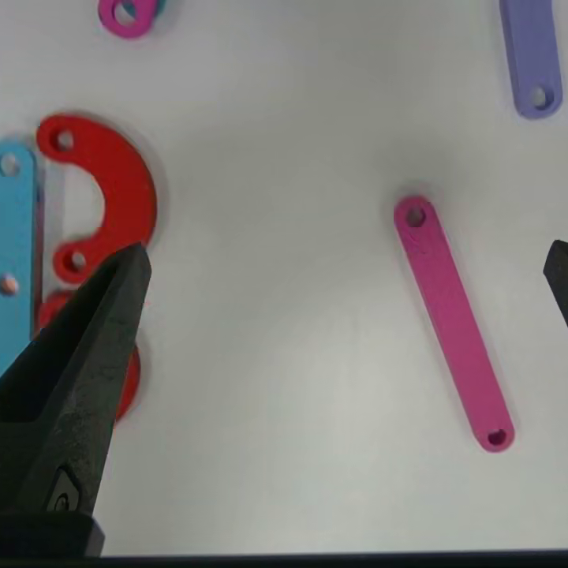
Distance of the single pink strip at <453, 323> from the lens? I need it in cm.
22.9 cm
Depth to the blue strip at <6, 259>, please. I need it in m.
0.212 m
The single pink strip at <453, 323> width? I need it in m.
0.019 m
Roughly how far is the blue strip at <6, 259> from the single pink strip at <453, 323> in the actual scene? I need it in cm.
19.4 cm
